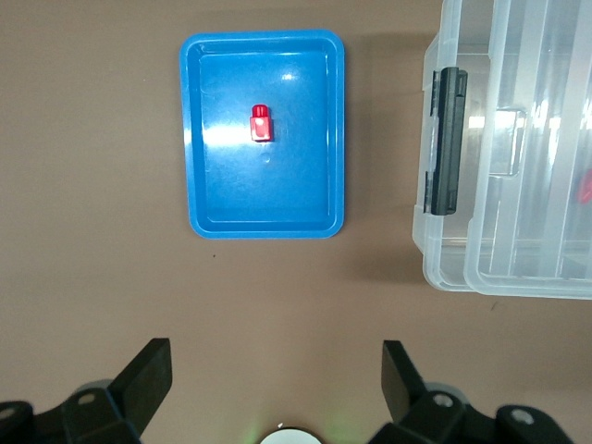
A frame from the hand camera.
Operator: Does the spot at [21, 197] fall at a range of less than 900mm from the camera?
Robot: Yep
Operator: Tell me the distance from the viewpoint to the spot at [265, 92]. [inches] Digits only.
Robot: 23.6
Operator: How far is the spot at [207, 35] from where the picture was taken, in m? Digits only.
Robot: 0.563
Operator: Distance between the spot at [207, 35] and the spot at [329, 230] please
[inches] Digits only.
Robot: 14.5
